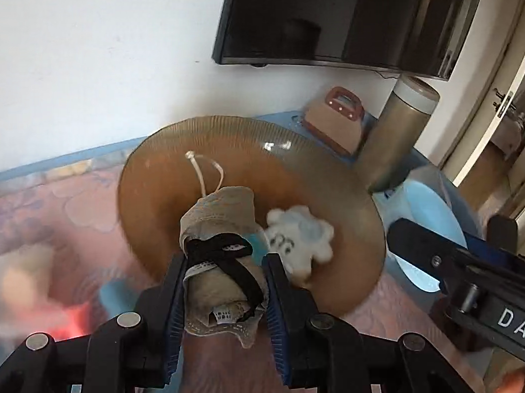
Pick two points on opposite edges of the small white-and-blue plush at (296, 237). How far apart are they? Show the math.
Actual size ~ 8.0 cm
Edge pixels: (269, 210), (321, 263)
Size in pixels = sqrt((321 - 269)**2 + (263 - 210)**2) = 74 px
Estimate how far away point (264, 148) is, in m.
0.391
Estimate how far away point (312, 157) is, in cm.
37.7
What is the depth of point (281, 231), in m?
0.309
